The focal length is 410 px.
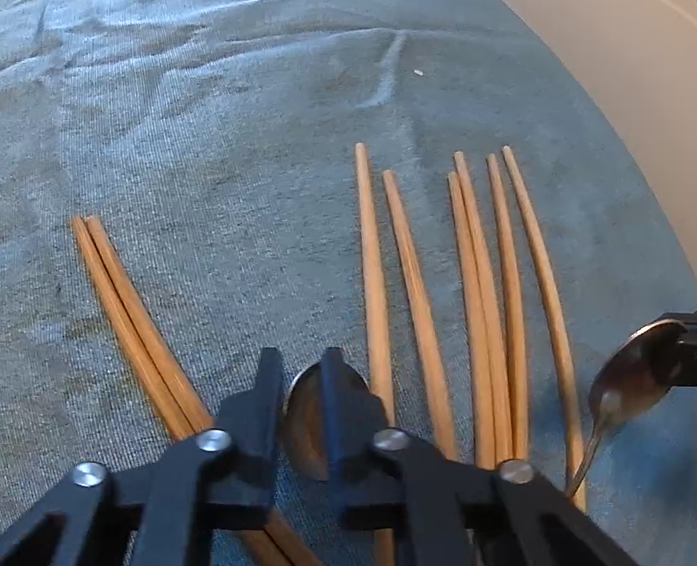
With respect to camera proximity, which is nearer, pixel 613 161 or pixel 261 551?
pixel 261 551

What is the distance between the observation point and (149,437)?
0.378 ft

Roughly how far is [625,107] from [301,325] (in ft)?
1.423

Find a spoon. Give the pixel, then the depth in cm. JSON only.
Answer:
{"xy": [306, 435], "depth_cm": 12.4}

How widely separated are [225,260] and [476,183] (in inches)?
5.18

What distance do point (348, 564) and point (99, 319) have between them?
122mm

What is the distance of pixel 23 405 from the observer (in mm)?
103

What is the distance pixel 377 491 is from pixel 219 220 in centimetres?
11.7

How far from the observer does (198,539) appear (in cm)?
5.5

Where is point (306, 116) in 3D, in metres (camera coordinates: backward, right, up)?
(-0.186, -0.019, 0.080)

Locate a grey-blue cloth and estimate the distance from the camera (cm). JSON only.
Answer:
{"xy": [172, 74], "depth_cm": 17.4}

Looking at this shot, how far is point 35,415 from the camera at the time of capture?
10.4 centimetres

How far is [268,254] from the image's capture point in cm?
15.3

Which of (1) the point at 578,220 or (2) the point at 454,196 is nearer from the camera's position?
(2) the point at 454,196

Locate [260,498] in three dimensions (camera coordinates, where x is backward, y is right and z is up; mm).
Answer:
(-69, -15, -41)

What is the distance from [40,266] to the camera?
122mm

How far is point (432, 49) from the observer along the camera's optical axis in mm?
244

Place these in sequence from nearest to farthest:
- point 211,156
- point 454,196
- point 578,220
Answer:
1. point 211,156
2. point 454,196
3. point 578,220

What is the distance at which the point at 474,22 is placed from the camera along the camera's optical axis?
0.285 meters
